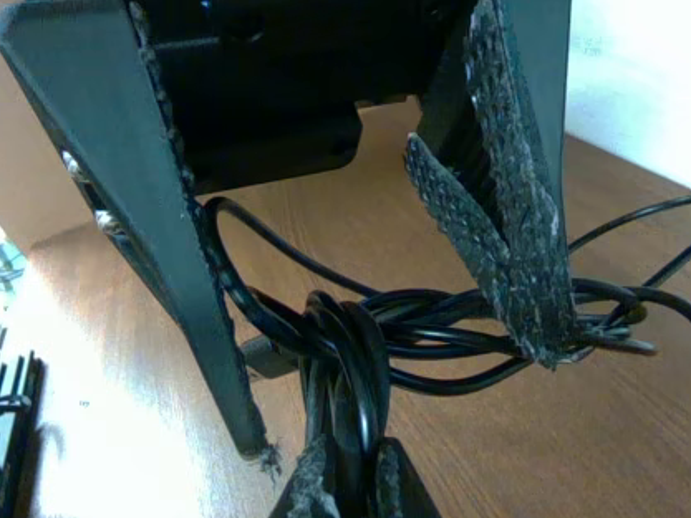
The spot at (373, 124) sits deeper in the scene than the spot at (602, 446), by 581 millimeters.
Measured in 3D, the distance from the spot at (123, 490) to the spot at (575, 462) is 365 millimeters.
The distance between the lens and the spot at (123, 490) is 458 millimeters.
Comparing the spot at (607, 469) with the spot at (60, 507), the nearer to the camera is the spot at (607, 469).
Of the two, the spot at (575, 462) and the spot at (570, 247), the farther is the spot at (570, 247).
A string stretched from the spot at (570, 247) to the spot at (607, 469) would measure 255 millimeters.
